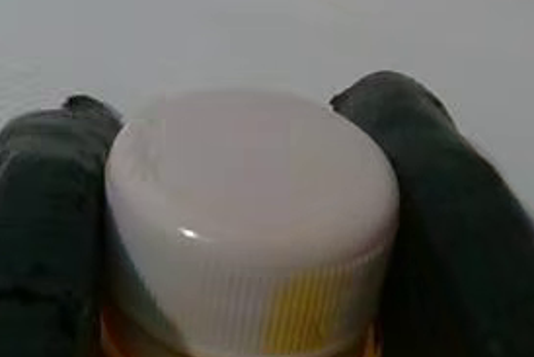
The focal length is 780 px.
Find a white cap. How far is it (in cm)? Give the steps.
Pixel: (254, 203)
Endpoints: (112, 248), (388, 248)
Size in pixels = 388 - 112 = 276 px
Actual size ≈ 2.5 cm
Distance = focal length * actual size / size in pixels = 780 * 2.5 / 276 = 7.1 cm
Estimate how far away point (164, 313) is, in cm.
7.0
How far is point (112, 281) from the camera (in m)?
0.074
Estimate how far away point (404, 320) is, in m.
0.072
